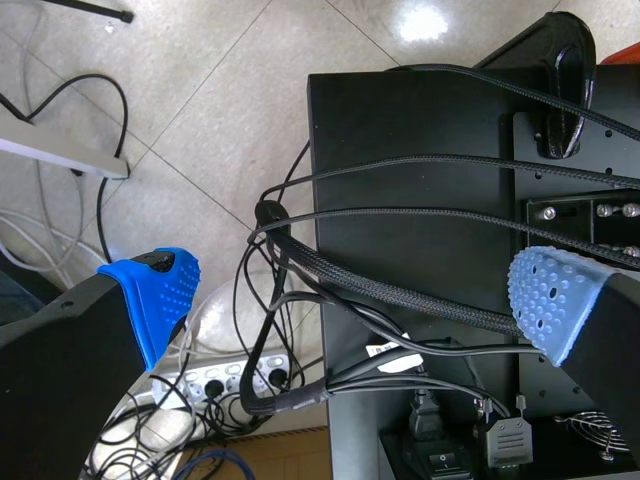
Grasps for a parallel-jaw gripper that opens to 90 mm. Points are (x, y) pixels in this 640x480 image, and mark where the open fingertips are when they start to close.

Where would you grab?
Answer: [[410, 181], [413, 138]]

